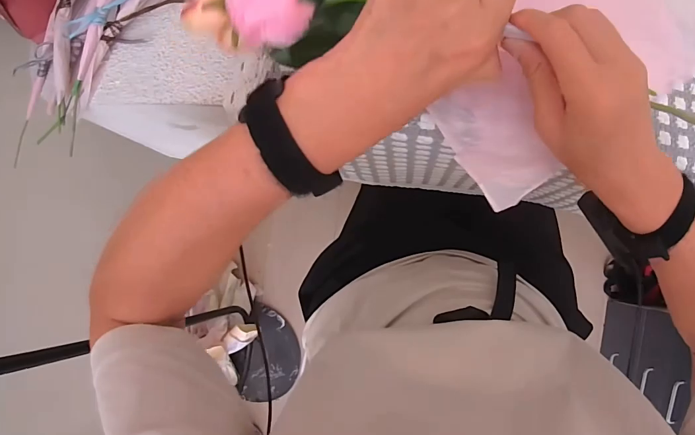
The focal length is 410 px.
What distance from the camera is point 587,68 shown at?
0.186 metres

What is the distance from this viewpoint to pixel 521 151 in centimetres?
27.9

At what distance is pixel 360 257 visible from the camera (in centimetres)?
58.3

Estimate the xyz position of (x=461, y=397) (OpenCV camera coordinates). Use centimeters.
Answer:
(8.7, 14.8, 29.9)

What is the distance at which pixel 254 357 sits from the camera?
127.6 centimetres

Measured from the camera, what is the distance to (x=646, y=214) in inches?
8.62

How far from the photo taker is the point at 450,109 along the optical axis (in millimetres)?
292

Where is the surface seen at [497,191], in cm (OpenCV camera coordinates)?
(10.4, -1.8, 26.8)

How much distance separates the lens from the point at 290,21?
21.5 cm

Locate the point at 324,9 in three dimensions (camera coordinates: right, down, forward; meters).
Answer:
(-0.021, -0.132, 0.237)

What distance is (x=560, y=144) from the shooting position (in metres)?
0.223

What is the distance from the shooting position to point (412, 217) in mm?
584
